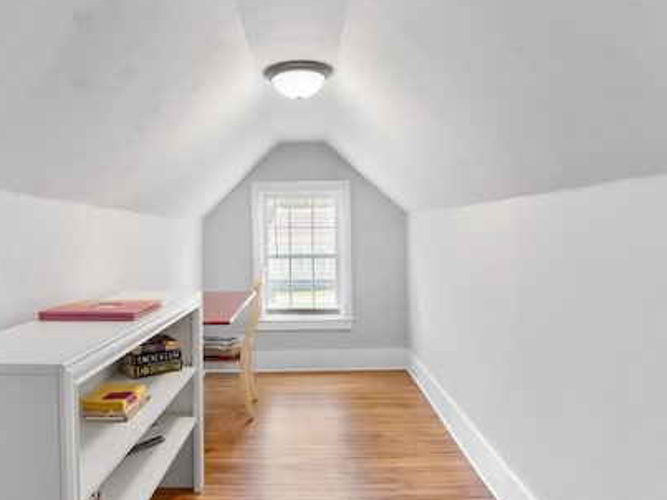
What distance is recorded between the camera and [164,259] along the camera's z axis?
4248 millimetres

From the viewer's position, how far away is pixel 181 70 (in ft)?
7.88

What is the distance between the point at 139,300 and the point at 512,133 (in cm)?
170

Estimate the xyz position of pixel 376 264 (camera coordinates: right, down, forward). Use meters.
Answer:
(0.41, 0.14, 5.84)

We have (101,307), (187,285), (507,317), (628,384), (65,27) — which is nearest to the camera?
(65,27)

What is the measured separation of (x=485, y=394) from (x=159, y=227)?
2.45 metres

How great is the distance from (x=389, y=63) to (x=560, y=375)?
1464mm

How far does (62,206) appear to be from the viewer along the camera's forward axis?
98.5 inches

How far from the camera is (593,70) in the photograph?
4.96ft

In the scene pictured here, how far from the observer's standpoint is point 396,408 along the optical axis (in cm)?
449

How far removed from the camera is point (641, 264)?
1790 mm

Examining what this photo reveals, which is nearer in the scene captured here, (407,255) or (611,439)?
(611,439)

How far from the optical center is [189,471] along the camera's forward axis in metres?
3.04

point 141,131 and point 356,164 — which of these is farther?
point 356,164

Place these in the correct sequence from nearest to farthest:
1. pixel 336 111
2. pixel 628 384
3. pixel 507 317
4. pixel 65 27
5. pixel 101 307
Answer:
1. pixel 65 27
2. pixel 628 384
3. pixel 101 307
4. pixel 507 317
5. pixel 336 111

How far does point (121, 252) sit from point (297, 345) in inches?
108

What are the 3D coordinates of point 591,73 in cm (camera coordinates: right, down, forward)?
(64, -44, 153)

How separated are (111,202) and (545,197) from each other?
2130mm

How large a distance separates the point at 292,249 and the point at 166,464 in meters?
3.58

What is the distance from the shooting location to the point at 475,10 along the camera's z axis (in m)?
1.72

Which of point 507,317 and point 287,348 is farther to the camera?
point 287,348

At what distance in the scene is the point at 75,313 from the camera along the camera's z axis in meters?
2.10

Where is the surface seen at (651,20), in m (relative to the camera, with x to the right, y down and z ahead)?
(0.63, -0.45, 1.22)
